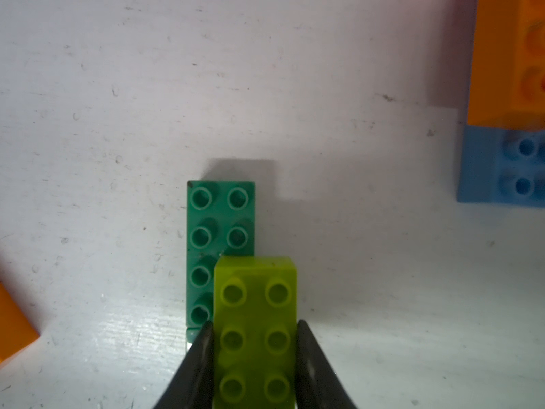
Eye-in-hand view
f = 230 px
- Relative to the orange brick at (525, 74), does the gripper go toward or away from it when sliding slightly right in the camera's view?
Options: toward | away from
- toward
- If the camera panned left, would the blue brick at (512, 162)'s distance from the centre of the view grow?
Options: no | yes
- yes
- Scanning the image left to right, which of the shiny lime brick at (255, 286) or the orange brick at (525, 74) would the arm reach last?
Options: the shiny lime brick | the orange brick
- the orange brick
- Judged from the camera's view, is the sentence 'the blue brick at (512, 162) is not on the gripper's left' true or false?
Options: true | false
- true
- If you crop this photo from the bottom edge upward, is the blue brick at (512, 162) the last of the two to be cut away, compared with the orange brick at (525, 74)?
Options: no | yes
- no
